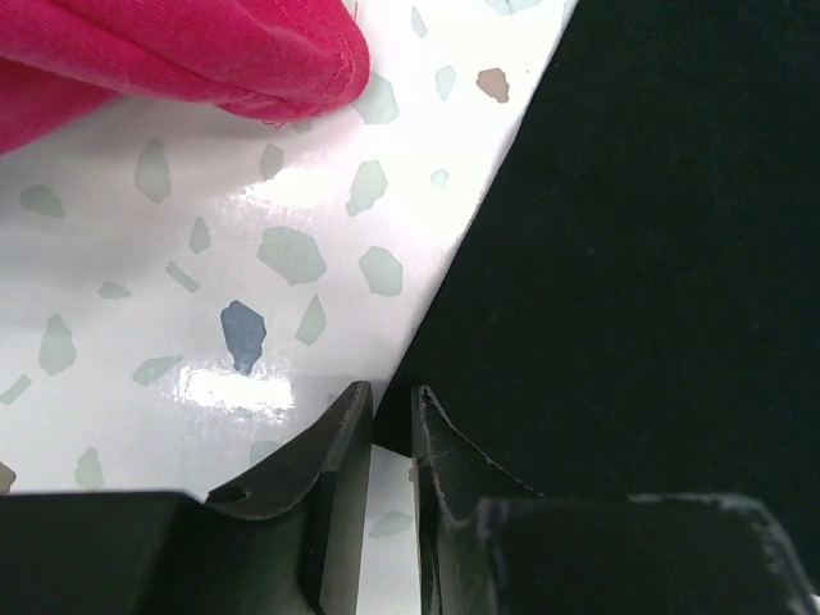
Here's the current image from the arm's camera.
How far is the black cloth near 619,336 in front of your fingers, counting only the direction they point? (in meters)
The black cloth near 619,336: 0.017 m.

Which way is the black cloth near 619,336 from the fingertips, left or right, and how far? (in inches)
2.8 in to the right, roughly.

